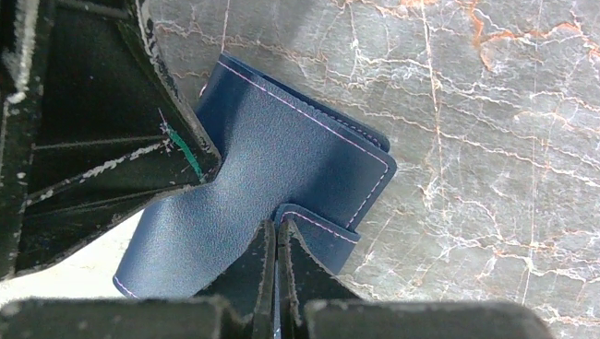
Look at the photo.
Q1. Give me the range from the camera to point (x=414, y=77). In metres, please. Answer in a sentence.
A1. Seen from the camera, point (x=414, y=77) lies at a depth of 0.160 m.

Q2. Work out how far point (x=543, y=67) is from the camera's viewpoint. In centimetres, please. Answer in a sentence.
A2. Seen from the camera, point (x=543, y=67) lies at a depth of 16.1 cm.

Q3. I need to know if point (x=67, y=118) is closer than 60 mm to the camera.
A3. No

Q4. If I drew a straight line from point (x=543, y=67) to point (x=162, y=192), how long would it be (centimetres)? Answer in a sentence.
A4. The vector from point (x=543, y=67) to point (x=162, y=192) has a length of 15.1 cm.

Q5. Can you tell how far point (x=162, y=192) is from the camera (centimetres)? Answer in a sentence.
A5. In this image, the depth of point (x=162, y=192) is roughly 12.7 cm.

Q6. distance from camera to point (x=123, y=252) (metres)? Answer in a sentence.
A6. Along the camera's viewing axis, point (x=123, y=252) is 0.171 m out.

